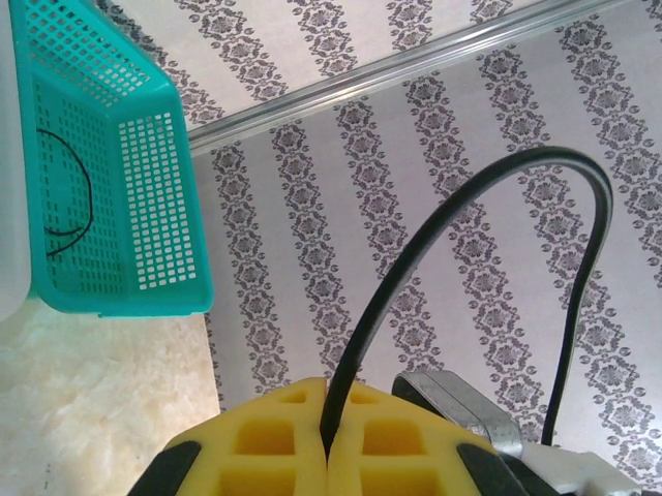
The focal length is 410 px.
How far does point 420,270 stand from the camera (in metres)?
0.699

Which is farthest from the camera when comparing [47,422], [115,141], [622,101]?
[622,101]

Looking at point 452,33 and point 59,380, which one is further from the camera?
point 452,33

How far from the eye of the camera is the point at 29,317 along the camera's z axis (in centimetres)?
39.7

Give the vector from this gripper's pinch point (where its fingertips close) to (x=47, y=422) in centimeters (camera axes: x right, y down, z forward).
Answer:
(-26.7, 13.0, 29.2)

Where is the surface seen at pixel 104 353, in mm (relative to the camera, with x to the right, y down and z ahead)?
(-258, 121, 476)

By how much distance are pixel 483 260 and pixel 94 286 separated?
1.877 ft

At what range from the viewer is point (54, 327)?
42.1 centimetres

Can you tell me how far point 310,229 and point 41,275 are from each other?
497 mm

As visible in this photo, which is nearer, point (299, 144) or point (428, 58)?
point (428, 58)

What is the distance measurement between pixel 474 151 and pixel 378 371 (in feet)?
1.357

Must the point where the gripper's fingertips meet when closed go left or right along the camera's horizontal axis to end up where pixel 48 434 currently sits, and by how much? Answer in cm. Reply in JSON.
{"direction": "left", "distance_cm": 26.4}

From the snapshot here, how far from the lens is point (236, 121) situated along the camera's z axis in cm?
79.8

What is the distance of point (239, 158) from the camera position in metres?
0.818

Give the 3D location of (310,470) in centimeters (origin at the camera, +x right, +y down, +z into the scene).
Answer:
(-0.2, 3.1, 5.8)

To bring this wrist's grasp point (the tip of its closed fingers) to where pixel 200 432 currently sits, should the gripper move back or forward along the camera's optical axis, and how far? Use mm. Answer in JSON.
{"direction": "back", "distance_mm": 26}

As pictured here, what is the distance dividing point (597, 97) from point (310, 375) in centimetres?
67.1

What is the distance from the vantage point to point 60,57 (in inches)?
19.00

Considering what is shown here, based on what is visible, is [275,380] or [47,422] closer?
[47,422]

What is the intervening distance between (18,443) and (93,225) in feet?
0.832

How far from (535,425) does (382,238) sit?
381 millimetres

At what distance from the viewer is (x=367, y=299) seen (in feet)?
2.347

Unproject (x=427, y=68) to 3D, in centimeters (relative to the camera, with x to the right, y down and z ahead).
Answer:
(18.8, -33.2, 73.5)

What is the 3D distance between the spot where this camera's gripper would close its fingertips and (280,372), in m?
0.673

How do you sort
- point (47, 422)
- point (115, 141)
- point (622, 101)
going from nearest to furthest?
point (47, 422)
point (115, 141)
point (622, 101)

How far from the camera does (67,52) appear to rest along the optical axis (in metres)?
0.486

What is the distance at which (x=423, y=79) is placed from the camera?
2.430 ft
